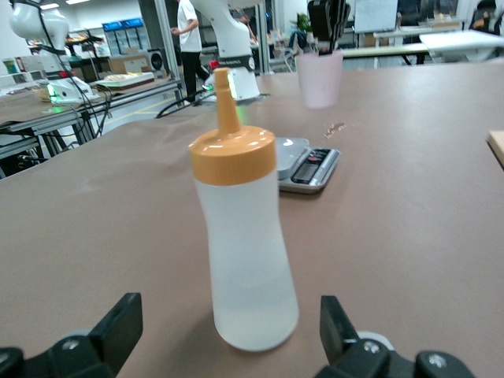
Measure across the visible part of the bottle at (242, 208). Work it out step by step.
Physical size ≈ 4.7 cm
Edges: (204, 214), (277, 204)
Size in the image = √((277 − 204)² + (214 − 204)²) = 74 px
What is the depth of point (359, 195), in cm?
42.1
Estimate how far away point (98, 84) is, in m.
1.696
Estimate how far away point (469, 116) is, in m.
0.680
